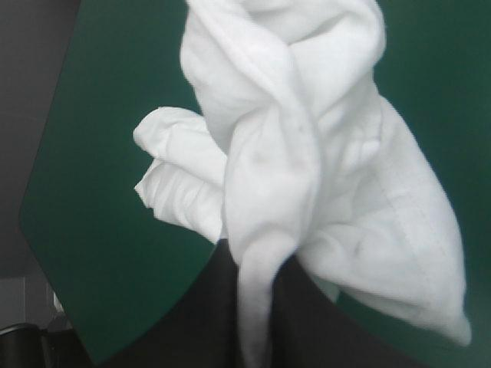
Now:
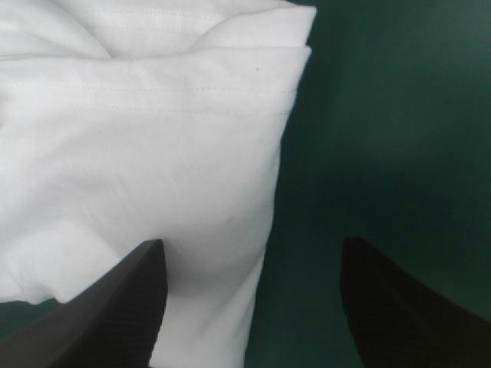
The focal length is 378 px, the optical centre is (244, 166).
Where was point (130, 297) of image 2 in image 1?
on the gripper
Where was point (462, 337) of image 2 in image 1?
on the gripper
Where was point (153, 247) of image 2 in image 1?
on the gripper
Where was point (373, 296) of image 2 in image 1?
on the gripper
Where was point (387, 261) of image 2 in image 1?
on the gripper
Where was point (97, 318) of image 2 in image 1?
on the gripper
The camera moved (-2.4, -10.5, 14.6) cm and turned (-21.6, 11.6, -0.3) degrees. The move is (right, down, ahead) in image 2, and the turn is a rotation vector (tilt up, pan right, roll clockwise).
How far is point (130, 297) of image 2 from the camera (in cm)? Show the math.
In image 1: it moves with the camera, so can't triangulate
Depth ≈ 9.2 cm
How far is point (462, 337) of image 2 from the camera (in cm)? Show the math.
In image 1: it moves with the camera, so can't triangulate
Depth ≈ 6.7 cm
